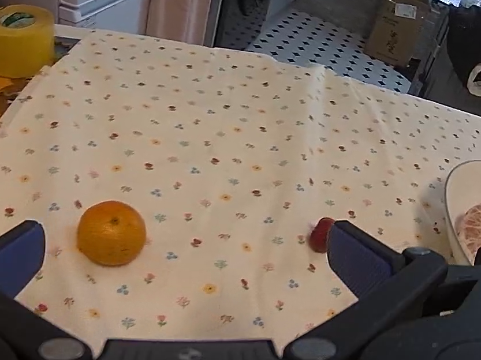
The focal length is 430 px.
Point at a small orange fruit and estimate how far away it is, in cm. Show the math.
Position in the image: (110, 230)
Edges: (77, 233), (145, 233)
Size in pixels = 145 - 77 = 68 px
True size ≈ 4.2 cm
Depth = focal length · true size / size in pixels = 430 · 4.2 / 68 = 26.6 cm
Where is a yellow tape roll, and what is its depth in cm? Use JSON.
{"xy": [17, 34], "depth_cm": 39.9}
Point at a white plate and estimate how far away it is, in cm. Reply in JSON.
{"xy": [473, 183], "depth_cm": 35.0}
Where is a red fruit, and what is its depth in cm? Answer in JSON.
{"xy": [315, 240], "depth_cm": 29.6}
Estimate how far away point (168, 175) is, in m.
0.341
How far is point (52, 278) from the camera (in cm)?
24.1
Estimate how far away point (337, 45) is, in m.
2.452
